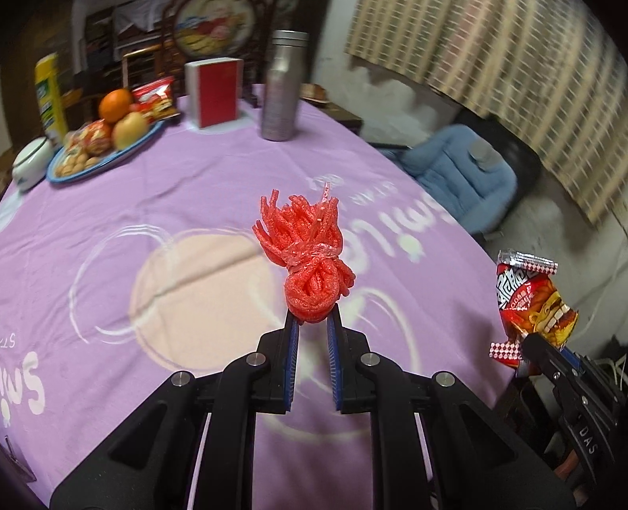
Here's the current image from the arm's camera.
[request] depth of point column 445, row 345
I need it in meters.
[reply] 0.216 meters
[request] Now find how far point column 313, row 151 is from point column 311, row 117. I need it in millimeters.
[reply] 166 millimeters
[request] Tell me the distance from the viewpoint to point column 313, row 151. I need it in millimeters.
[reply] 405 millimeters
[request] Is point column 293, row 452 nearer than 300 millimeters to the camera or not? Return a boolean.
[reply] true
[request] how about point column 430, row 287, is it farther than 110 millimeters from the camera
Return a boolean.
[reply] true
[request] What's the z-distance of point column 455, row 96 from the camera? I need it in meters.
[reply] 0.647 meters
